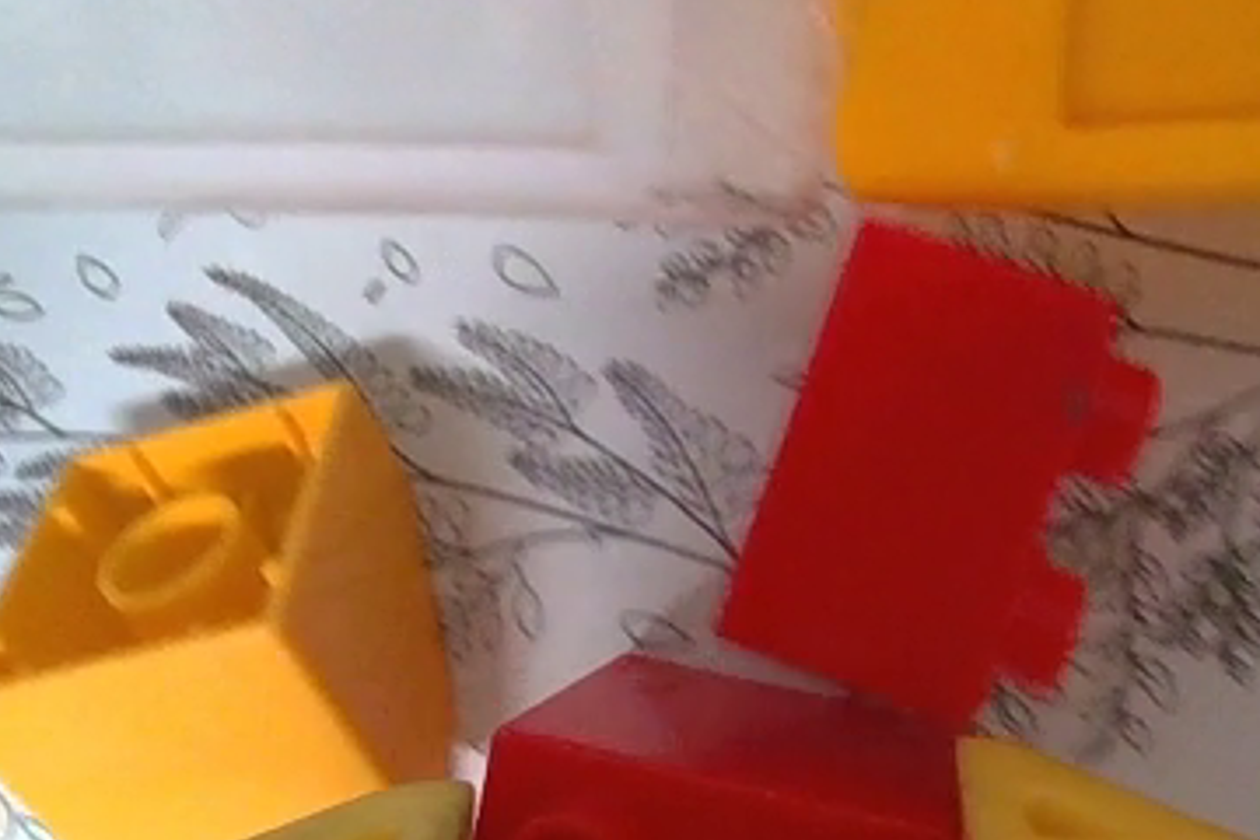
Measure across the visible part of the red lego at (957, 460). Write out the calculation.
Physical span ≈ 3.1 cm
Endpoints: (873, 694), (1026, 270)
Span in the image = √((1026 - 873)² + (694 - 270)²) = 451 px
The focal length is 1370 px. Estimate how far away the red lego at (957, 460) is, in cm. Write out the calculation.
Depth = focal length · physical span / span in the image = 1370 · 3.1 / 451 = 9.4 cm
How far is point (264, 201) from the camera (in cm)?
10.7
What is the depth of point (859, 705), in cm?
10.5
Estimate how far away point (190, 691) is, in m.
0.107
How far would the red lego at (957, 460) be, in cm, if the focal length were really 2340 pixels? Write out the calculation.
Depth = focal length · physical span / span in the image = 2340 · 3.1 / 451 = 16.1 cm
